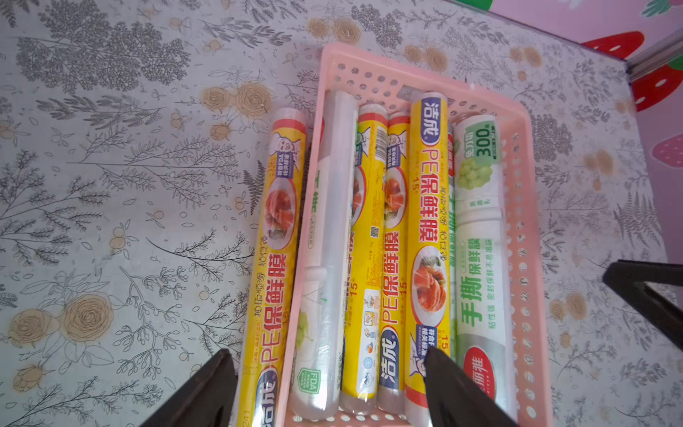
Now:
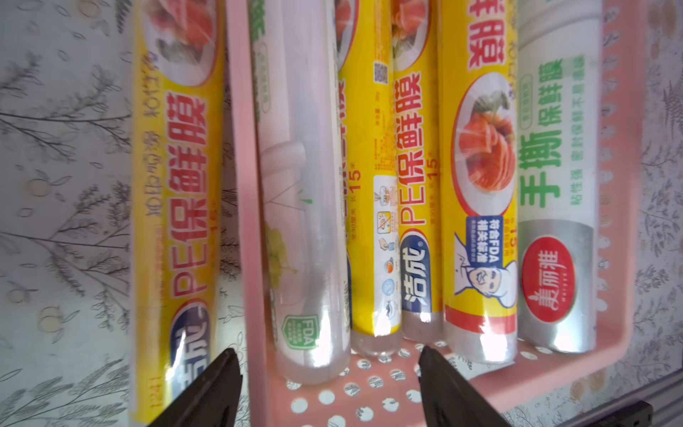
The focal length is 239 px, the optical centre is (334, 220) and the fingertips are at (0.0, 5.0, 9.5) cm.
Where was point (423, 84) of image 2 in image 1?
[400, 238]
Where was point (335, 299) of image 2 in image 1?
[332, 362]
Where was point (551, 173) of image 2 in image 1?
[477, 305]
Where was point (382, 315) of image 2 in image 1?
[361, 382]
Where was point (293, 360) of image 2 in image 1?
[301, 400]
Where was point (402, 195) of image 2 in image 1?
[384, 302]
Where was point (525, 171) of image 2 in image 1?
[463, 299]
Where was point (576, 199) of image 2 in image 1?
[492, 324]
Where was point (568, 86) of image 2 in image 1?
[483, 254]
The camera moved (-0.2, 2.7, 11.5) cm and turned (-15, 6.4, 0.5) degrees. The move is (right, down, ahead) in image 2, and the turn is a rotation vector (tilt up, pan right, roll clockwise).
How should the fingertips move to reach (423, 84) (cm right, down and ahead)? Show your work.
Same point in image 1: (400, 238)
Lens distortion: small, but non-square pixels can throw off triangulation
Estimated depth: about 14.9 cm
Right of the camera: about 5.6 cm
Down from the camera: about -8.0 cm
Offset = (right, down, depth) - fingertips = (5.6, -8.0, 14.9) - (0.0, 5.0, 9.5) = (5.6, -13.0, 5.4) cm
Between the fingers? no
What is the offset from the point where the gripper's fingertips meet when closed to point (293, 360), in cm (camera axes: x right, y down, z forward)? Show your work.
Same point in image 1: (301, 400)
Lens distortion: small, but non-square pixels can throw off triangulation
Estimated depth: about 12.7 cm
Right of the camera: about -2.1 cm
Down from the camera: about 7.0 cm
Offset = (right, down, depth) - fingertips = (-2.1, 7.0, 12.7) - (0.0, 5.0, 9.5) = (-2.1, 2.0, 3.2) cm
Between the fingers? no
